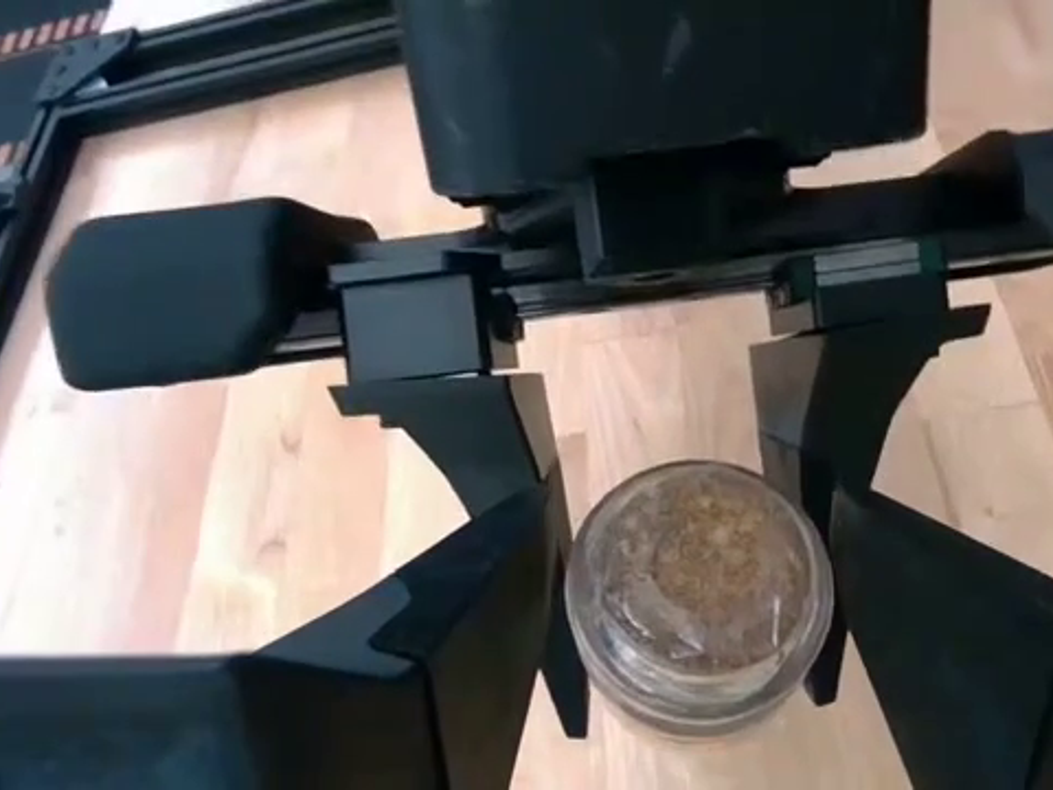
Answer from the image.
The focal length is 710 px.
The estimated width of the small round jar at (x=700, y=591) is 3.8 centimetres.
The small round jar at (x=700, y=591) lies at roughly 10.1 centimetres from the camera.
